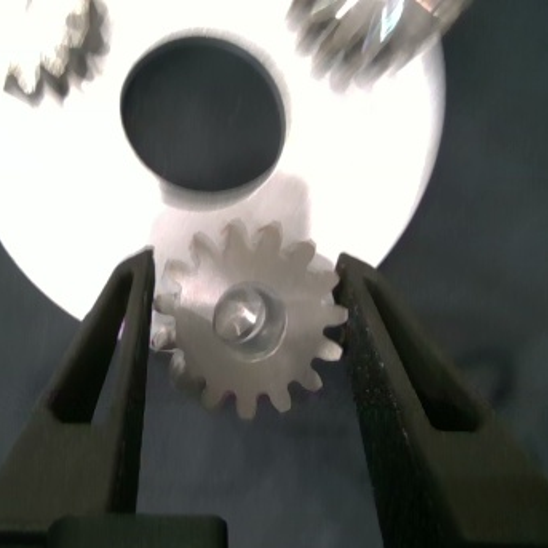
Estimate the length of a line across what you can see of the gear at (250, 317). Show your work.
True size ≈ 3.8 cm
Edges: (250, 243), (250, 417)
Size in pixels = 417 − 243 = 174 px
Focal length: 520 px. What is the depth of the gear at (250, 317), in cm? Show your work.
Depth = focal length × true size / size in pixels = 520 × 3.8 / 174 = 11.4 cm
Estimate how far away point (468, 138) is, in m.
0.163
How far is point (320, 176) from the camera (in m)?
0.156
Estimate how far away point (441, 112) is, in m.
0.156
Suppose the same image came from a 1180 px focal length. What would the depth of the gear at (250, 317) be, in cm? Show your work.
Depth = focal length × true size / size in pixels = 1180 × 3.8 / 174 = 25.8 cm
